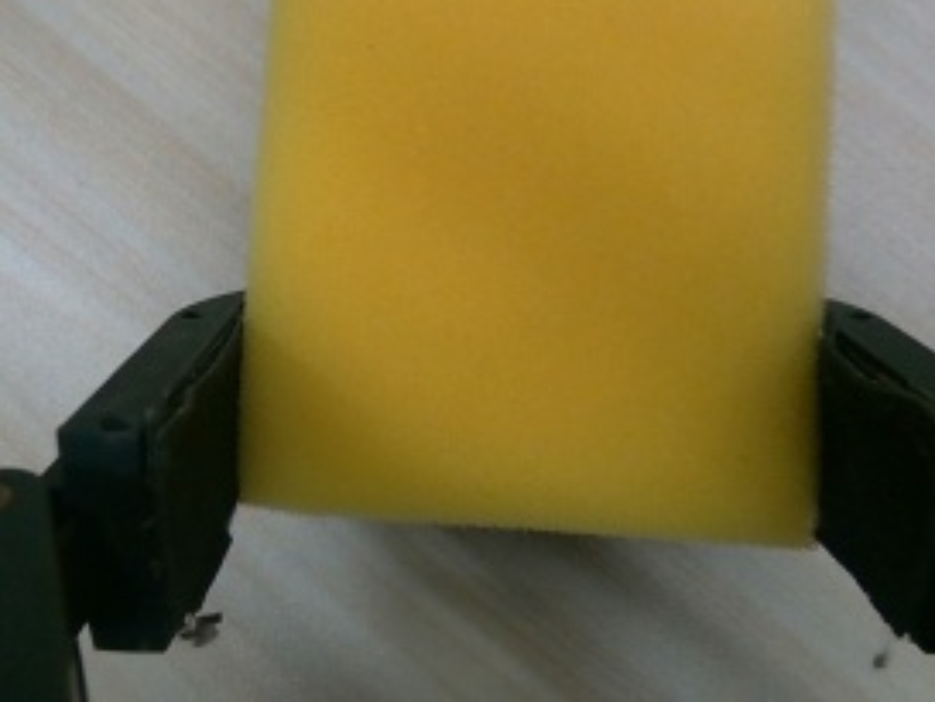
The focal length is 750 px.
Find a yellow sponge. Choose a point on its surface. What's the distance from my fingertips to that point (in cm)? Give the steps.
Where the fingertips would meet: at (509, 333), depth ≈ 11.2 cm
Yellow sponge: at (535, 282), depth ≈ 8.5 cm
Forward = object depth − fingertip depth = 8.5 − 11.2 = -2.7 cm
Right of the fingertips ≈ 0.1 cm
Down from the fingertips ≈ -0.7 cm
Straight-line distance = √(forward² + right² + down²) = √((-2.7)² + 0.1² + (-0.7)²) = 2.8 cm
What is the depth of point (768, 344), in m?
0.084
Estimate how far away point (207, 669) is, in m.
0.123
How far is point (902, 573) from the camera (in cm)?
7.1
